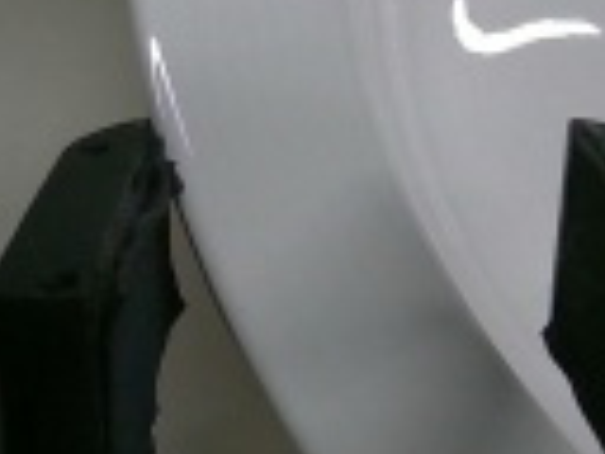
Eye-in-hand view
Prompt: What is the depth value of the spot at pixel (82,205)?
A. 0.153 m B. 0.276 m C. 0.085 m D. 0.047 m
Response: C. 0.085 m

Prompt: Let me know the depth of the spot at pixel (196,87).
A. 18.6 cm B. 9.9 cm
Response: B. 9.9 cm

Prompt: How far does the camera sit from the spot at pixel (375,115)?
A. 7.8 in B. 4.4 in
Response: B. 4.4 in

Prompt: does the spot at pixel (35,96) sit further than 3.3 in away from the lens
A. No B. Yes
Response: B. Yes

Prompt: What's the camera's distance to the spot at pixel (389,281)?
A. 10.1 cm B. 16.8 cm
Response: A. 10.1 cm

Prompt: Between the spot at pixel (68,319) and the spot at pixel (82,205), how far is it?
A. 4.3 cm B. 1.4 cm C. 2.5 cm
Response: B. 1.4 cm

